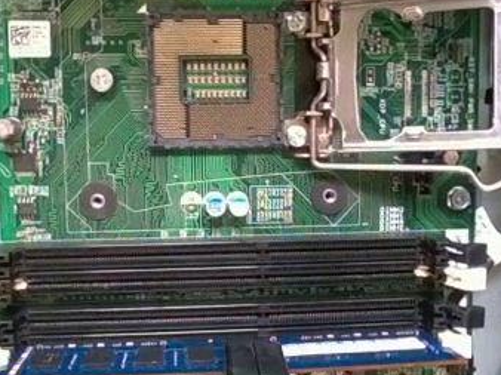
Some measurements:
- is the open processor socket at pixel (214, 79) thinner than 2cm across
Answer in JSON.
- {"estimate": false}
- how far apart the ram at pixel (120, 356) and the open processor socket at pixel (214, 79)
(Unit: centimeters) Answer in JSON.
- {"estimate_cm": 9.0}
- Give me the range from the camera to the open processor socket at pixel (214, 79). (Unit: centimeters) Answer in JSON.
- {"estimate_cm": 18.6}
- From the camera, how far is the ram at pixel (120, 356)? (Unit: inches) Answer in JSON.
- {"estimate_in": 7.0}
